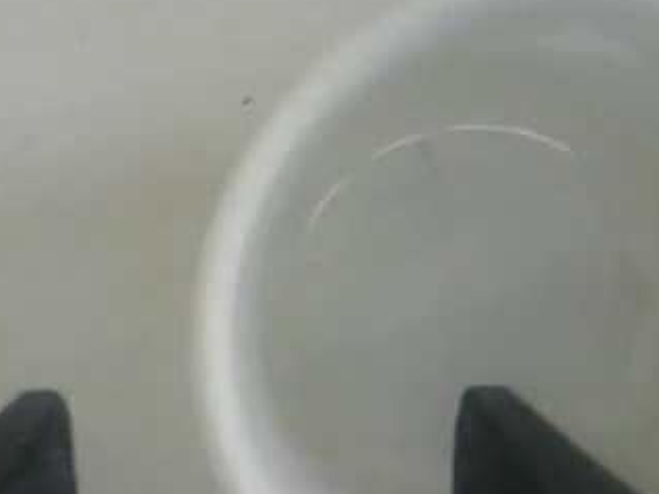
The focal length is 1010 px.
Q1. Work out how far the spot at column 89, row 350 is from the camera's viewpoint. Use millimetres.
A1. 215 millimetres

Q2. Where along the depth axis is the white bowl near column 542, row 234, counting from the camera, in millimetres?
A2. 236 millimetres

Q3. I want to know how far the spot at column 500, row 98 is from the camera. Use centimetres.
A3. 22.9 centimetres

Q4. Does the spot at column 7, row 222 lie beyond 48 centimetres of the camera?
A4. nope

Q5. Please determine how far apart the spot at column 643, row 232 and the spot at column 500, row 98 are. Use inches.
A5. 1.8 inches

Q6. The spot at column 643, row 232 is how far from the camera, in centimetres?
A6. 24.1 centimetres

